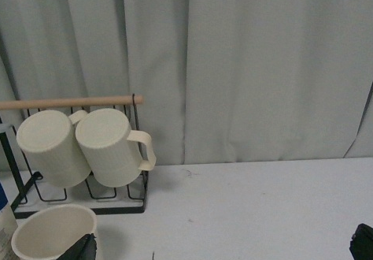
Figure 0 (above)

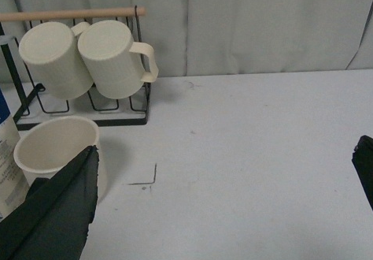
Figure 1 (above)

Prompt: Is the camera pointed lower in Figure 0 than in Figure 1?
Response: no

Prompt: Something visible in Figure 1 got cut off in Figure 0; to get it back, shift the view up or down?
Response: down

